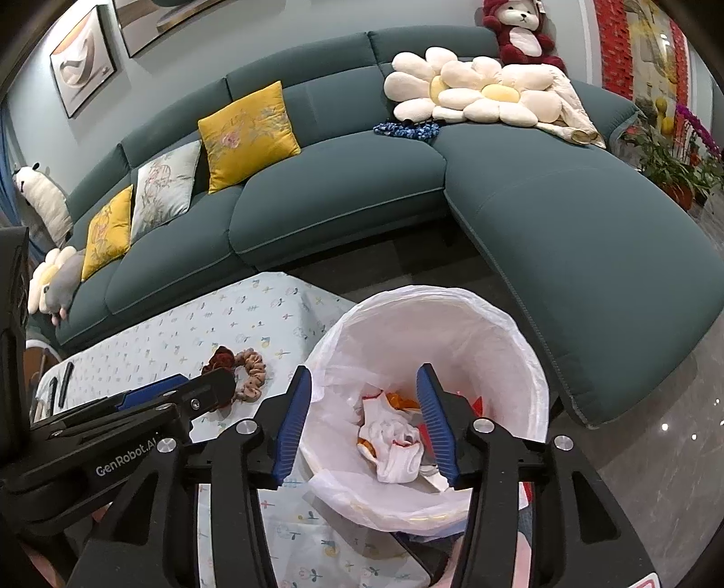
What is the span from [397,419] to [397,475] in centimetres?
9.1

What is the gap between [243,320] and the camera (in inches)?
16.22

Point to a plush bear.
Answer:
[520,32]

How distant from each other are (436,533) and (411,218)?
0.829m

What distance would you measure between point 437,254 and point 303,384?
3.293 feet

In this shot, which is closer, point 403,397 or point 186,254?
point 403,397

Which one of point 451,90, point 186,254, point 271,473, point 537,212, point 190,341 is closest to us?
point 271,473

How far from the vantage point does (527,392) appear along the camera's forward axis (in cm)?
23.6

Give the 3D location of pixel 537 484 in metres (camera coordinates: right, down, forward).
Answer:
(0.054, 0.057, 0.062)

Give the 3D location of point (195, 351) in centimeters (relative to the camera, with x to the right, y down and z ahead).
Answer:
(-27.4, 7.6, 39.5)

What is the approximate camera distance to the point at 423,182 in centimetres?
75.9

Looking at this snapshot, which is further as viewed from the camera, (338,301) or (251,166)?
(251,166)

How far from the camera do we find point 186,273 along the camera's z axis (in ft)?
2.666

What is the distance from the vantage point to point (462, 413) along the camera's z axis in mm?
87

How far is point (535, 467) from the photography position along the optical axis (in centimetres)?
6.1

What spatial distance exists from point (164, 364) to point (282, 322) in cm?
24.3

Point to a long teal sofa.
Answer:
(565, 217)

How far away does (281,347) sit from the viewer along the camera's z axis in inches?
14.17

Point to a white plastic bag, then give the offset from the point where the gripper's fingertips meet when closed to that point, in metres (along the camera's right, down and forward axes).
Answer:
(456,326), offset (0.115, -0.009, 0.207)

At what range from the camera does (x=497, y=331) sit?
0.935 feet
